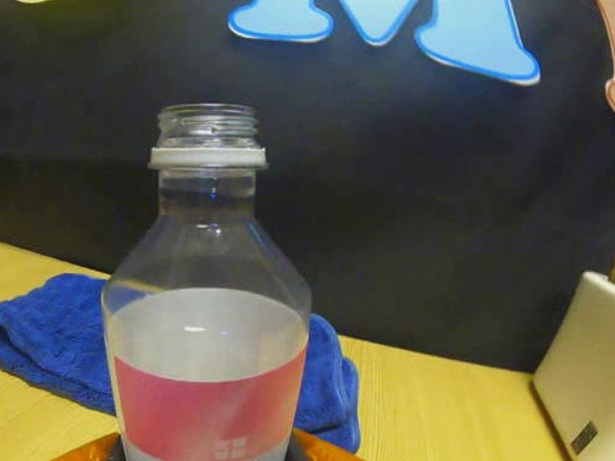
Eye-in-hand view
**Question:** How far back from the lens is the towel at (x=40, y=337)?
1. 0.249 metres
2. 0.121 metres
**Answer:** 1

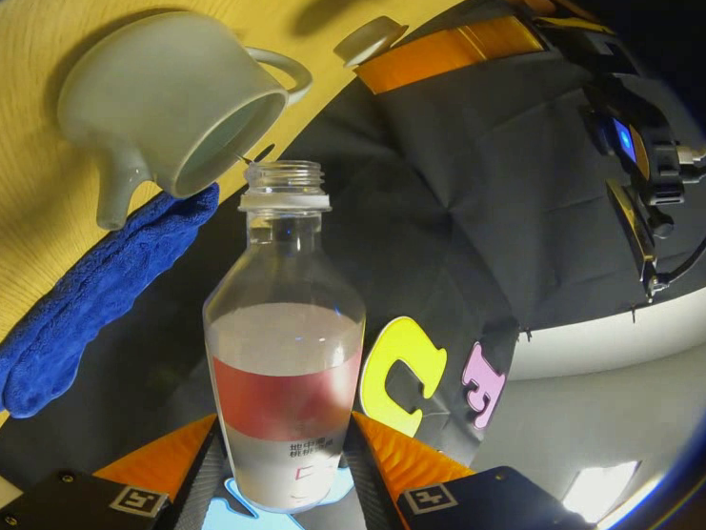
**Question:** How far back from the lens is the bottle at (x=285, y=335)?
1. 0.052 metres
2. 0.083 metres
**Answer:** 2

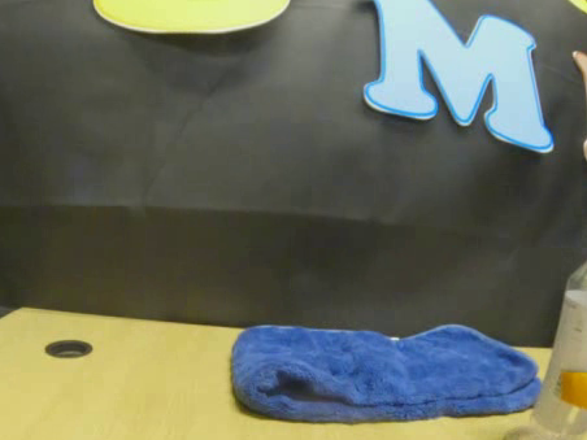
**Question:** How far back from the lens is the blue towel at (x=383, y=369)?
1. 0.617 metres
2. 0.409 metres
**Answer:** 2

